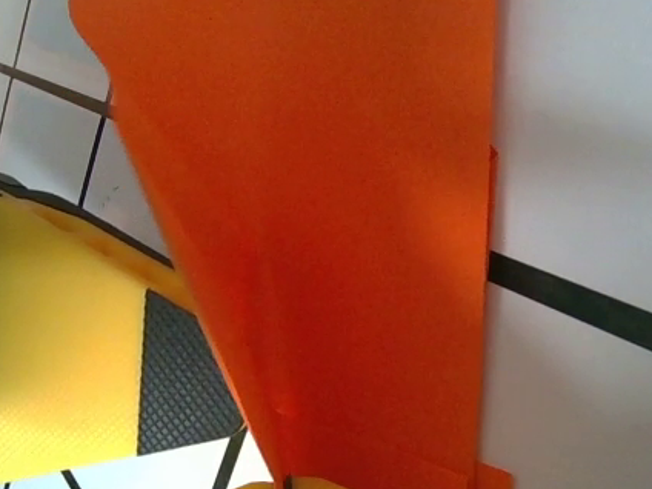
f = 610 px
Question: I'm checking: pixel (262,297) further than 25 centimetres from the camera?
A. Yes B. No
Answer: B. No

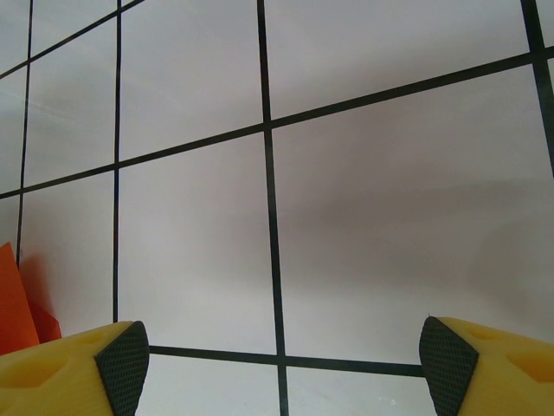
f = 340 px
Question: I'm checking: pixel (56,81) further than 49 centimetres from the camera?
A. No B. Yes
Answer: A. No

